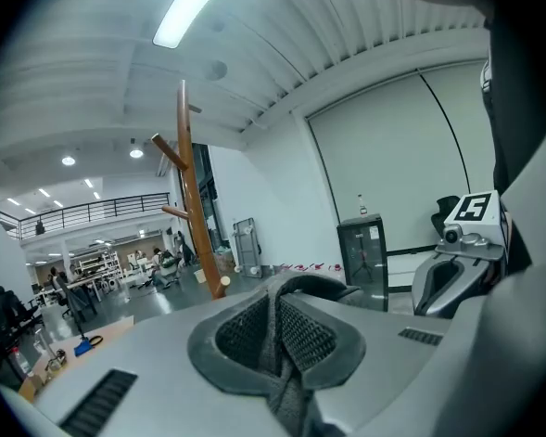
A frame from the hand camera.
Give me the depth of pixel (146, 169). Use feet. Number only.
13.1
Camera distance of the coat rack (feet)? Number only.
0.9
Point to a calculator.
Can't see any calculator.
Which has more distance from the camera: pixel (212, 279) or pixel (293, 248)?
pixel (293, 248)
